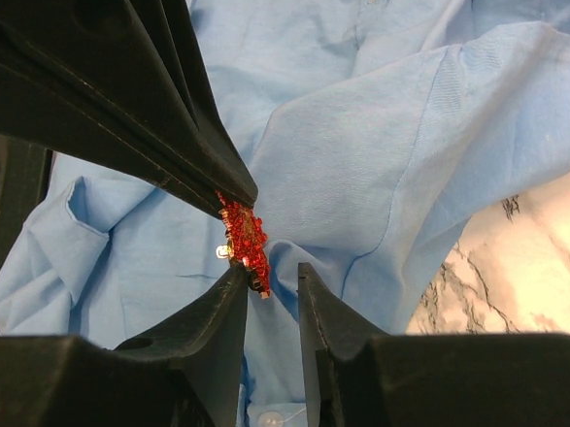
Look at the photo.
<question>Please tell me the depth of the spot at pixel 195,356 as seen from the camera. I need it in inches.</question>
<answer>2.6 in</answer>
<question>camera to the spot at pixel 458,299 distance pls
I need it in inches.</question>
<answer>10.8 in</answer>
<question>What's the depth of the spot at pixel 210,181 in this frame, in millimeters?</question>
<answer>113 mm</answer>
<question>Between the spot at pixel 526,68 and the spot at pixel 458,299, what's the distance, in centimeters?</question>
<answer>15.7 cm</answer>
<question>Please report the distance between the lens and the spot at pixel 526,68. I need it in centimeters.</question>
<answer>21.2 cm</answer>
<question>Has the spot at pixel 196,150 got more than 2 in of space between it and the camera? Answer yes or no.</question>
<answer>yes</answer>
